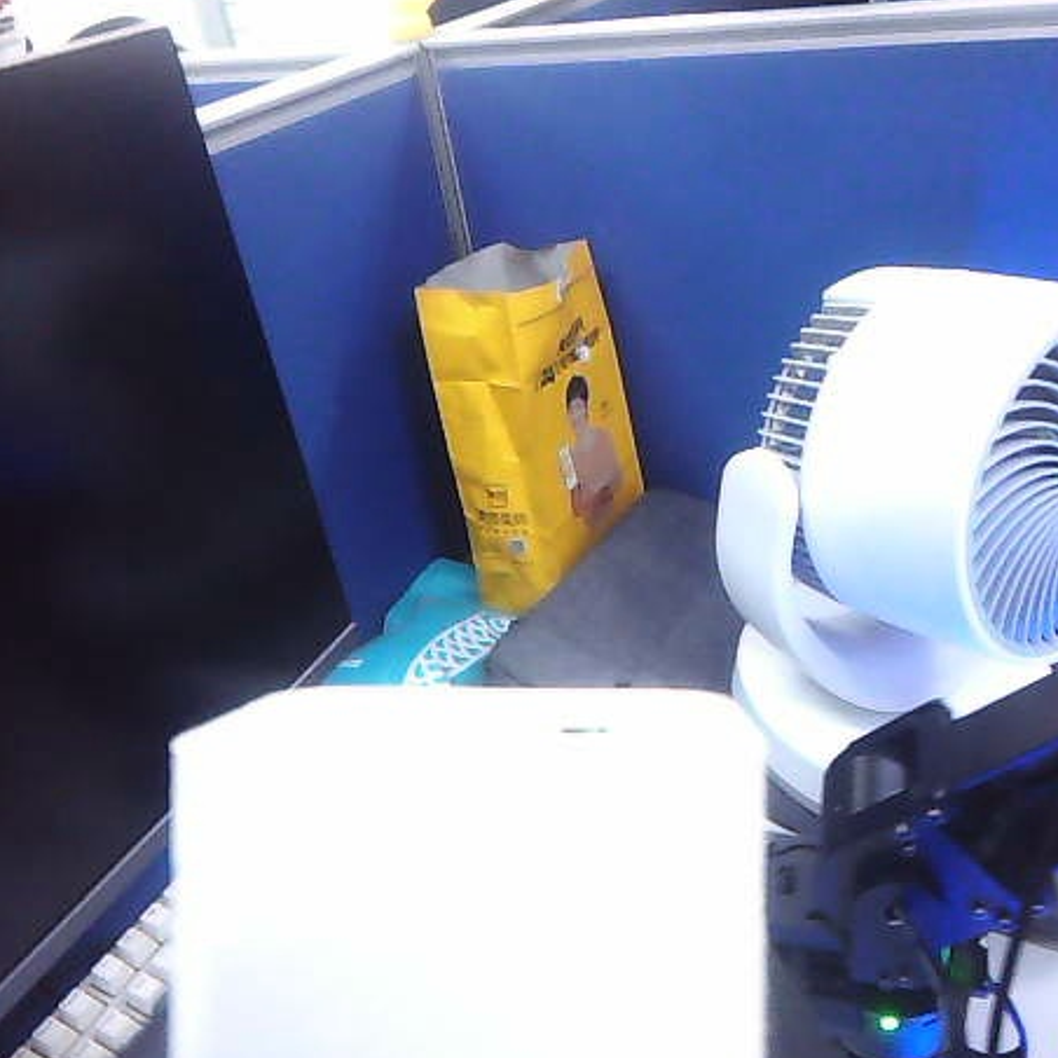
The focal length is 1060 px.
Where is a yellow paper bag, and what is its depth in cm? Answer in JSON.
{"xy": [532, 420], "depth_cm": 80.1}
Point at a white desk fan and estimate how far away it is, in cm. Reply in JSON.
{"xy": [974, 495], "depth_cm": 48.3}
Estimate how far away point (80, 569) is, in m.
0.48
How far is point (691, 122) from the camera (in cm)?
77.6
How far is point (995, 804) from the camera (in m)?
0.34
